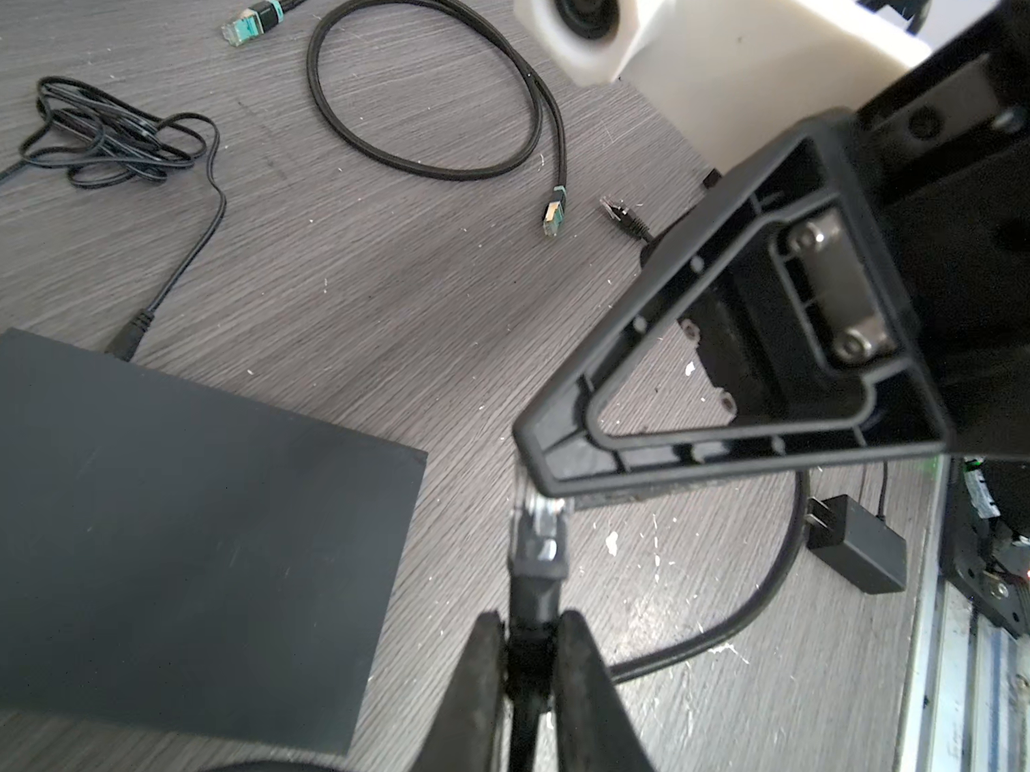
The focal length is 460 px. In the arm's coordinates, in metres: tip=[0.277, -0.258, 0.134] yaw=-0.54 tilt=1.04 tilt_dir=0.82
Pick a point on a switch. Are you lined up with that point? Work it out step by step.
Switch: pixel (124, 498)
Where the gripper would land if it went straight down: (521, 644)
Gap right in the image ≈ -0.114 m
Gap up in the image ≈ 0.044 m
Image right, in the arm's axes = (cos(yaw), sin(yaw)) = (cos(-0.54), sin(-0.54)) = (0.858, -0.514)
Image up, in the arm's axes = (-sin(yaw), cos(yaw)) = (0.514, 0.858)
Move = gap right × image right + gap up × image up = -0.114 × (0.858, -0.514) + 0.044 × (0.514, 0.858) = (-0.075, 0.096) m
Target = tip + move = (0.277, -0.258) + (-0.075, 0.096) = (0.202, -0.162) m
Distance to move = √((-0.075)² + 0.096²) = 0.122 m
Lined up (within 0.02 m)? 0.122 ≥ 0.02, so no
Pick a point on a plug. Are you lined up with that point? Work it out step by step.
Plug: pixel (538, 545)
Where the gripper would land if it went straight down: (521, 644)
Gap right in the image ≈ -0.003 m
Gap up in the image ≈ 0.015 m
Image right, in the arm's axes = (cos(yaw), sin(yaw)) = (cos(-0.54), sin(-0.54)) = (0.858, -0.514)
Image up, in the arm's axes = (-sin(yaw), cos(yaw)) = (0.514, 0.858)
Move = gap right × image right + gap up × image up = -0.003 × (0.858, -0.514) + 0.015 × (0.514, 0.858) = (0.005, 0.014) m
Target = tip + move = (0.277, -0.258) + (0.005, 0.014) = (0.282, -0.244) m
Distance to move = √(0.005² + 0.014²) = 0.015 m
Lined up (within 0.02 m)? 0.015 < 0.02, so yes
